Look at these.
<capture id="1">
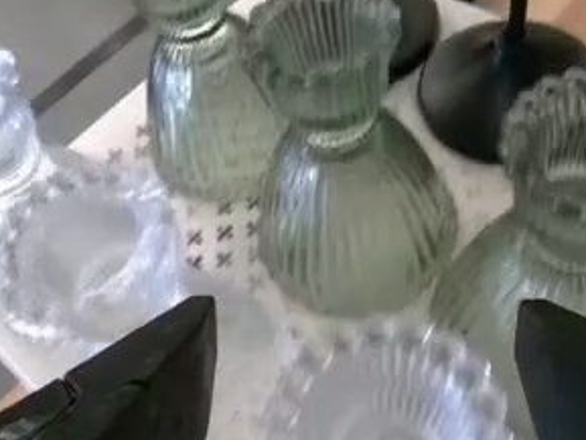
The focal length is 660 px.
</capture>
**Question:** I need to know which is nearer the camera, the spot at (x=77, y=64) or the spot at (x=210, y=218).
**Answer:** The spot at (x=210, y=218).

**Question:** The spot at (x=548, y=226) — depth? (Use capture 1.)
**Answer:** 5 inches.

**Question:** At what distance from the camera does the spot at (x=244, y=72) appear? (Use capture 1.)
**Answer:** 9 inches.

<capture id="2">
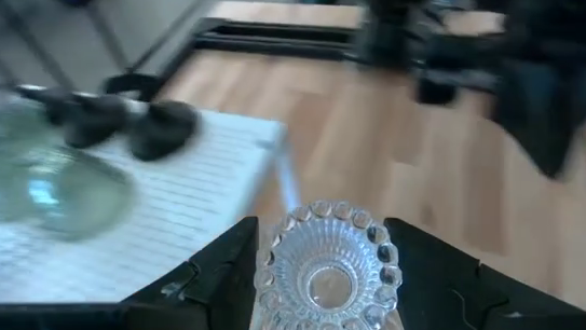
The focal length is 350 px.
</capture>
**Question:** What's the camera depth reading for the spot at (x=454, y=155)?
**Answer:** 17 inches.

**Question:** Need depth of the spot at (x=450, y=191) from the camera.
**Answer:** 16 inches.

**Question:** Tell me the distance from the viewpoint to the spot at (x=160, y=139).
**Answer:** 11 inches.

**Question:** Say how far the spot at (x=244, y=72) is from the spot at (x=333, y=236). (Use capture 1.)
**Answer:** 3 inches.

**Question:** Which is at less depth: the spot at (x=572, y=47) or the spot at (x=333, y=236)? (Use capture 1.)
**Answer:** The spot at (x=333, y=236).

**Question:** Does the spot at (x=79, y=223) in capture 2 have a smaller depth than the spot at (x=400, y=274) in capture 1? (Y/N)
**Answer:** N.

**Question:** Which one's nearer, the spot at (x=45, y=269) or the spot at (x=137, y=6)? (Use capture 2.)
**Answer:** The spot at (x=45, y=269).

